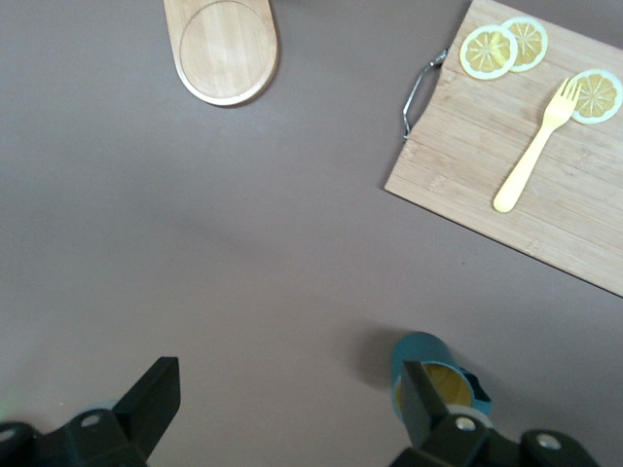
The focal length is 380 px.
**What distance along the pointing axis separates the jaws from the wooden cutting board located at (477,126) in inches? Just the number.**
11.1

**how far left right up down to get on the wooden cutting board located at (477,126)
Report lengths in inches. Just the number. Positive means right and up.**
(7.8, 6.5)

